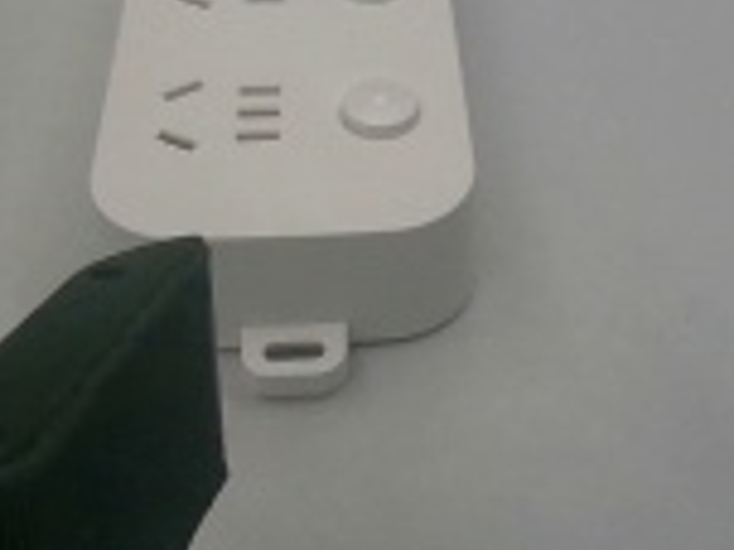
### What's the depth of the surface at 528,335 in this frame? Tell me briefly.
Around 7.9in.

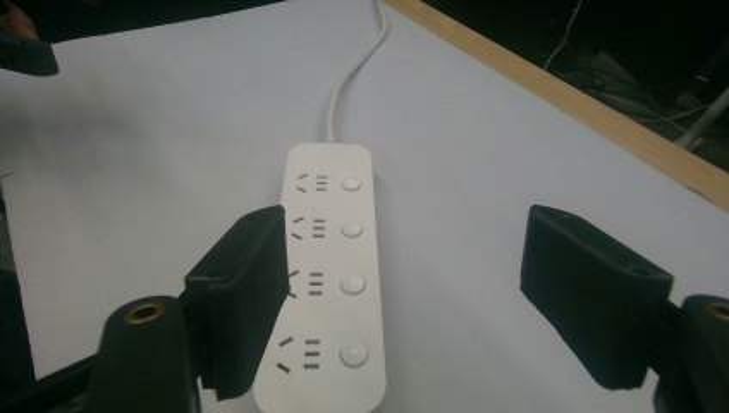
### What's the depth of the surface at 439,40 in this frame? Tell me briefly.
Around 20.6in.

